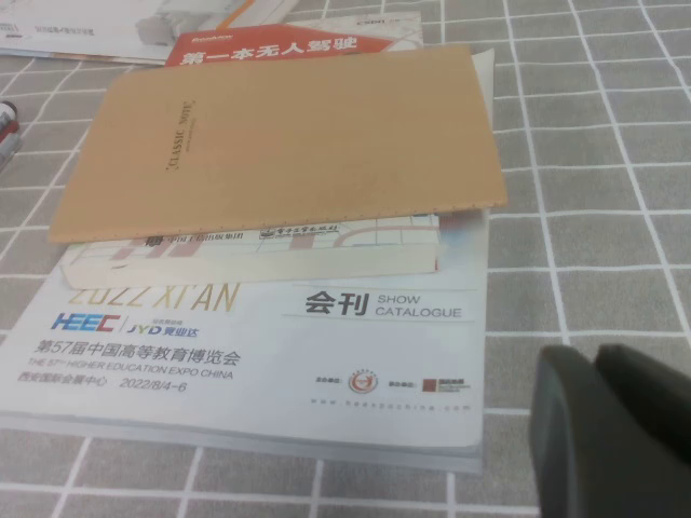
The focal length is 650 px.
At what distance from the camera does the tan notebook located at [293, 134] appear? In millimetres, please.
About 323 millimeters.

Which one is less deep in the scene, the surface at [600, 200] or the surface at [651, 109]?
The surface at [600, 200].

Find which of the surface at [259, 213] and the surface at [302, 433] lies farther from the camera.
The surface at [259, 213].

